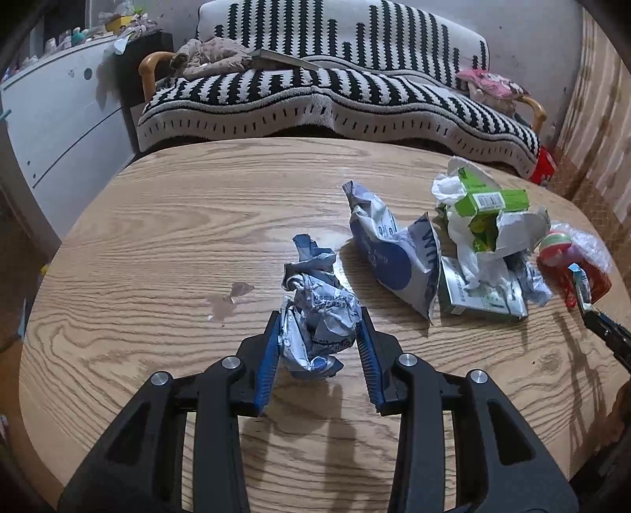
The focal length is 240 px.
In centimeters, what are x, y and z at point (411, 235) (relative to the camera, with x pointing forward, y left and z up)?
(17.1, -7.1, 1.6)

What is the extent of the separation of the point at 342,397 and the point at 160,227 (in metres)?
0.237

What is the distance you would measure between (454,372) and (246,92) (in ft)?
2.539

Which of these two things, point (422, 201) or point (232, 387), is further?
point (422, 201)

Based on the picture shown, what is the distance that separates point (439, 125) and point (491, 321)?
70.9cm

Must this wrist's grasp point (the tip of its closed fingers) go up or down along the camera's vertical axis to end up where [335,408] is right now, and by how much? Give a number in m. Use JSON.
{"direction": "down", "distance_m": 0.062}

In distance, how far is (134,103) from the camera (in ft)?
2.676

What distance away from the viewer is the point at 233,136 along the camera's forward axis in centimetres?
65.4

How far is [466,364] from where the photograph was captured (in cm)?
15.0

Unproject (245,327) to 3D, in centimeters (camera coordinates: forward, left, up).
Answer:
(16.6, 5.1, -5.1)

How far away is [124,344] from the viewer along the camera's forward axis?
14.3 centimetres

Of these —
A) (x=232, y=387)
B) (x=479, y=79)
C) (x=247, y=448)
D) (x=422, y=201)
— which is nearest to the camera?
(x=232, y=387)

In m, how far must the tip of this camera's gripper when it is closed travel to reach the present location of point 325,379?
0.049

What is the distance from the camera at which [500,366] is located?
0.146 metres

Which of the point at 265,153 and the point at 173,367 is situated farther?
the point at 265,153

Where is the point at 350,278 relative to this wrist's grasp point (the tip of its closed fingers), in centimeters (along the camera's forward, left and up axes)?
(6.7, -2.8, 1.7)

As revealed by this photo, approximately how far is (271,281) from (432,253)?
0.409 ft

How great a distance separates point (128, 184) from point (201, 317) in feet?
0.896

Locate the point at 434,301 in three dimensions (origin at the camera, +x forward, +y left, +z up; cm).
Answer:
(16.6, -9.0, -3.4)

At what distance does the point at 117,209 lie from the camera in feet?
0.793

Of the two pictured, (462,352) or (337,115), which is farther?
(337,115)

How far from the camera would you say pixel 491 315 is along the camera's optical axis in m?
0.166

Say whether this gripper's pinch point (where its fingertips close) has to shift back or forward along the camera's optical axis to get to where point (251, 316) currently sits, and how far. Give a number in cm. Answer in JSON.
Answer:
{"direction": "forward", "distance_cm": 4.0}

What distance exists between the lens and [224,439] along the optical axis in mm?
43

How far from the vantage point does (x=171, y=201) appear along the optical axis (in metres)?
0.250

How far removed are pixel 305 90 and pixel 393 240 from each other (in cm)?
63.1

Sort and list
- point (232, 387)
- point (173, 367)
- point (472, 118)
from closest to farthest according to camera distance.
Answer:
1. point (232, 387)
2. point (173, 367)
3. point (472, 118)
